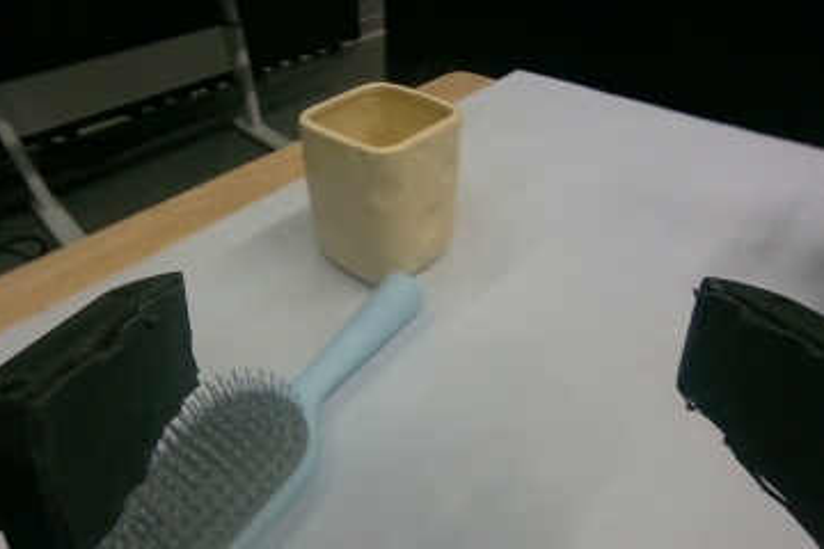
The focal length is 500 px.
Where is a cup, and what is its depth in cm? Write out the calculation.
Location: (381, 133)
Edges: (307, 183), (454, 183)
Apparent span = 454 − 307 = 147 px
Actual span ≈ 9.6 cm
Depth = focal length × actual span ÷ apparent span = 500 × 9.6 ÷ 147 = 32.7 cm
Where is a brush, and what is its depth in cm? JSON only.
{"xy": [236, 458], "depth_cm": 23.2}
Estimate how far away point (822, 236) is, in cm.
38.4
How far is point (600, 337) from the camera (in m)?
0.32
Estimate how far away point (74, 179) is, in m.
1.73
